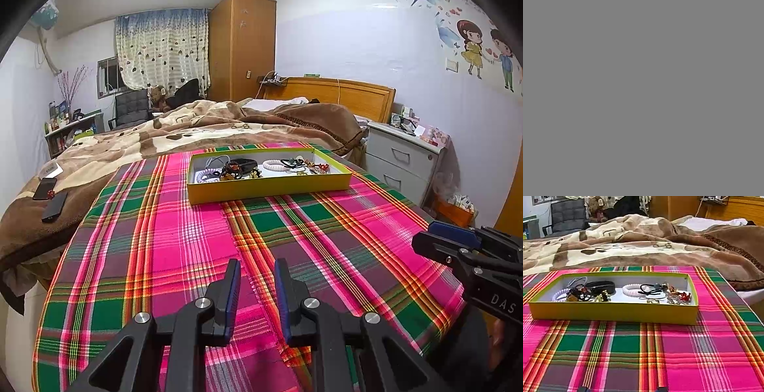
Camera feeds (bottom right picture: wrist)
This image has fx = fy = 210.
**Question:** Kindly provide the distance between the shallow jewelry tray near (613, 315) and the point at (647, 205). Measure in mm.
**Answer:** Around 2683 millimeters.

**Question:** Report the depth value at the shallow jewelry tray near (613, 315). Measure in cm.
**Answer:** 32.3 centimeters from the camera.

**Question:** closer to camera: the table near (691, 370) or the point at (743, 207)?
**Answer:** The table near (691, 370), by the look of it.

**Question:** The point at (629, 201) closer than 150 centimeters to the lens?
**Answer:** No

